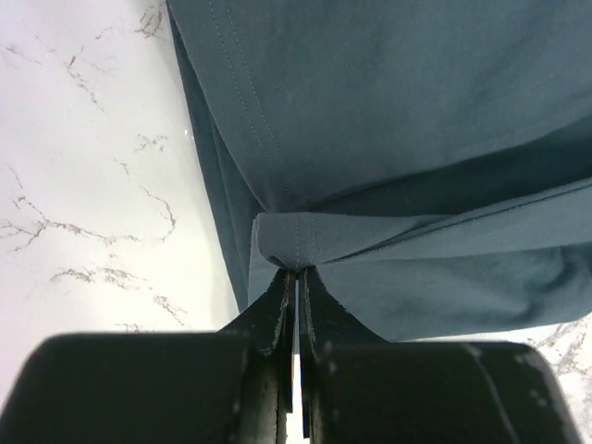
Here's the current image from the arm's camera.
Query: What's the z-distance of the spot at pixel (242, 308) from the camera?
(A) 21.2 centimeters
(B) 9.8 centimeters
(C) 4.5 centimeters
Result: A
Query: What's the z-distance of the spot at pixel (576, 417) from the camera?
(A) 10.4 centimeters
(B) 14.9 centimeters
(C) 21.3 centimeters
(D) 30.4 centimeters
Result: D
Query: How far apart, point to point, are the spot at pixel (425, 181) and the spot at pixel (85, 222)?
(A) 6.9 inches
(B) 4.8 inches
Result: A
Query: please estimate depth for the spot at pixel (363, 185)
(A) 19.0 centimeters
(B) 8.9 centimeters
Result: A
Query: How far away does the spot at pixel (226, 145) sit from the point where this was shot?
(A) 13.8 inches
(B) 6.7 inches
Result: B
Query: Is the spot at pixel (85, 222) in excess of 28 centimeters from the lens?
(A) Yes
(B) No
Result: B
